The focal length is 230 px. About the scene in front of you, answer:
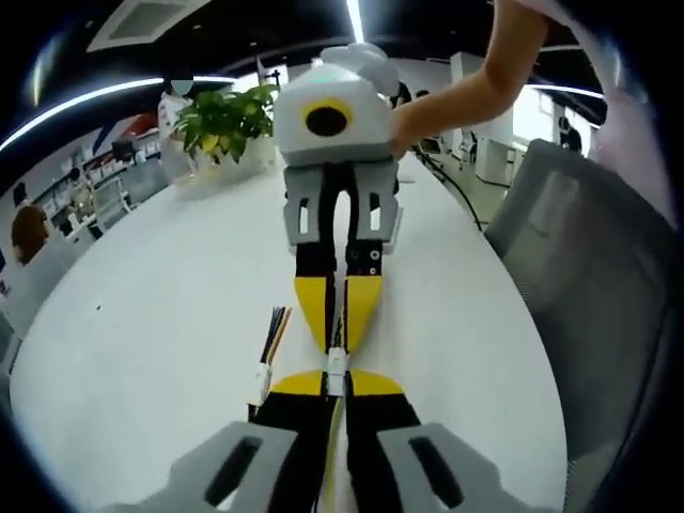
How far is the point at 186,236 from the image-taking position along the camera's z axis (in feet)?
1.178

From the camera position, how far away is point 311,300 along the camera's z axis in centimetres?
14.0

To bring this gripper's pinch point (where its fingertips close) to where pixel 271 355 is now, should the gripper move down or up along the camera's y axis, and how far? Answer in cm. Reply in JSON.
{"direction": "down", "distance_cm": 2.4}

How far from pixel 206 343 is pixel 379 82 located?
0.256 metres

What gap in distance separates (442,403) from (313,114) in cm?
20.6

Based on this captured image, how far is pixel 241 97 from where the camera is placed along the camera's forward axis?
45.5 centimetres

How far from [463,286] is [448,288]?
18mm

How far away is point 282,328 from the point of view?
0.615 ft

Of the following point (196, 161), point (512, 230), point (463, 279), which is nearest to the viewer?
point (463, 279)

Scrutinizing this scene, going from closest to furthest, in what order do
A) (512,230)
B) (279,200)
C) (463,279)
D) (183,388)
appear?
1. (183,388)
2. (463,279)
3. (512,230)
4. (279,200)

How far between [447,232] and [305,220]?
0.227m

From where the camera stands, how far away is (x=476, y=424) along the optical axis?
103mm

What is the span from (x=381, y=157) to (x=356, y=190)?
0.032 m

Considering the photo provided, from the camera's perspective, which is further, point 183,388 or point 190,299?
point 190,299

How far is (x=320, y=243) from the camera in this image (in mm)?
146

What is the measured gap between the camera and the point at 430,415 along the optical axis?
11.8cm

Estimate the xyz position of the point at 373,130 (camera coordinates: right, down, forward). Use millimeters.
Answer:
(21, -84, 123)

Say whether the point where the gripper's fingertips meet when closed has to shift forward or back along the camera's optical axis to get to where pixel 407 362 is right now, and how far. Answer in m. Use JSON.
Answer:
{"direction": "forward", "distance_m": 0.029}

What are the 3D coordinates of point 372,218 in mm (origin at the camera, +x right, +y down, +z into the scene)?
(22, -31, 152)

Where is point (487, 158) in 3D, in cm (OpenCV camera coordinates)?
(212.9, -151.9, 247.5)

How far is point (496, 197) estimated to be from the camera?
7.460 ft

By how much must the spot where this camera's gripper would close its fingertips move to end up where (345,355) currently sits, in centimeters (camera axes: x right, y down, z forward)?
(0.6, 0.7, 0.8)

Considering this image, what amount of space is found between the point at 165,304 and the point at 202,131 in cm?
50.5

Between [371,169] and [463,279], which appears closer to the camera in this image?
[371,169]

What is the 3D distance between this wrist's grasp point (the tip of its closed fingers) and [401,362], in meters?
0.062

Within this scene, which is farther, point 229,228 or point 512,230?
point 229,228

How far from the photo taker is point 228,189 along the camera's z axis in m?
0.561
